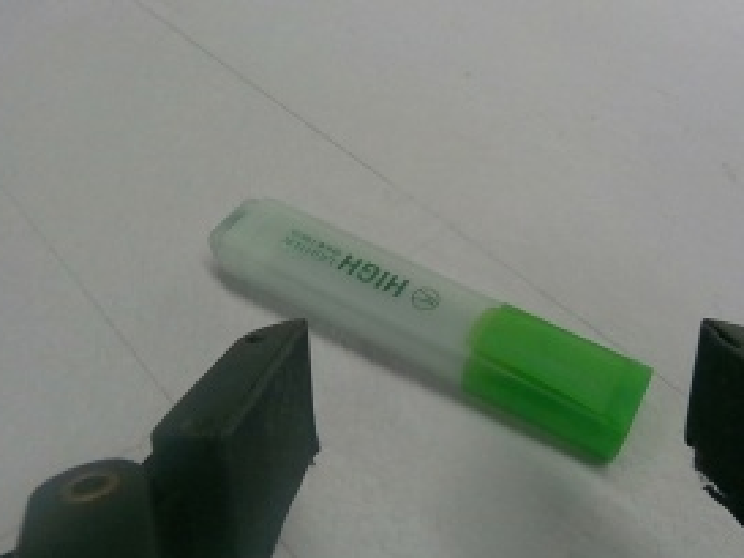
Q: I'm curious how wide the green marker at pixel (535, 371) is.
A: Approximately 2.3 centimeters.
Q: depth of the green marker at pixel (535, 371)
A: About 13.6 centimeters from the camera.
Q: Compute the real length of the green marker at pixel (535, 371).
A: 11.8 centimeters, roughly.
